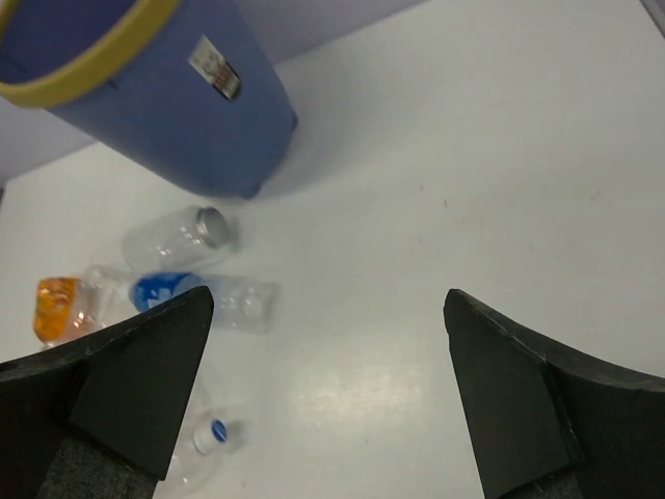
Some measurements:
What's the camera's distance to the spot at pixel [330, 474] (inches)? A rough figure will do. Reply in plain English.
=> From the viewpoint of this photo, the spot at pixel [330, 474] is 16 in away.
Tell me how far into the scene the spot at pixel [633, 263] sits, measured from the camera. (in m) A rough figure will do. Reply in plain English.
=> The spot at pixel [633, 263] lies at roughly 0.37 m from the camera.
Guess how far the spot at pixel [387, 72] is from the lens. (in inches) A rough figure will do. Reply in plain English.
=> The distance between the lens and the spot at pixel [387, 72] is 22 in.
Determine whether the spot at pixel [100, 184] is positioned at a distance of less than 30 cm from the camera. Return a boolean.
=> false
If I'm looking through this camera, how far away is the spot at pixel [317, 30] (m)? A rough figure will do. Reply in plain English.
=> The spot at pixel [317, 30] has a depth from the camera of 0.61 m.
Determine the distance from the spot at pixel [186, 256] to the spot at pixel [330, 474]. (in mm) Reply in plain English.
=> The actual distance between the spot at pixel [186, 256] and the spot at pixel [330, 474] is close to 314 mm.
